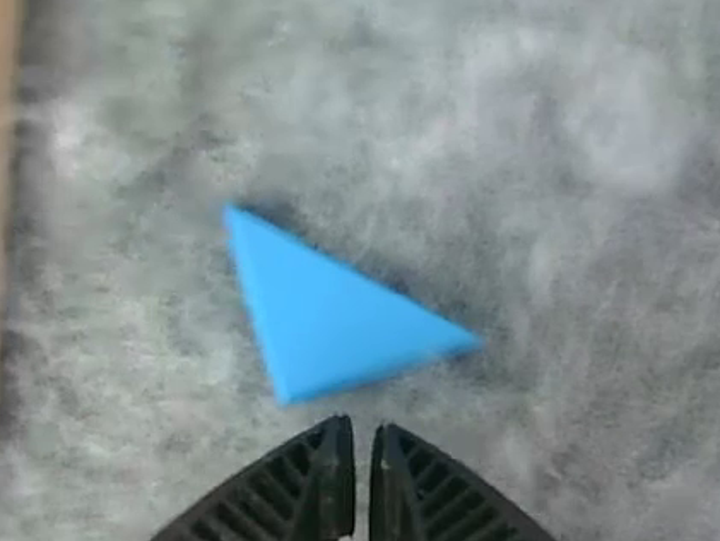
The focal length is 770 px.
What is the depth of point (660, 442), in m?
0.137
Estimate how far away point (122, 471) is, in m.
0.132
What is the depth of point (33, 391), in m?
0.130
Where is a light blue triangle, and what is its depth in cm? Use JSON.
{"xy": [330, 324], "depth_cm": 12.3}
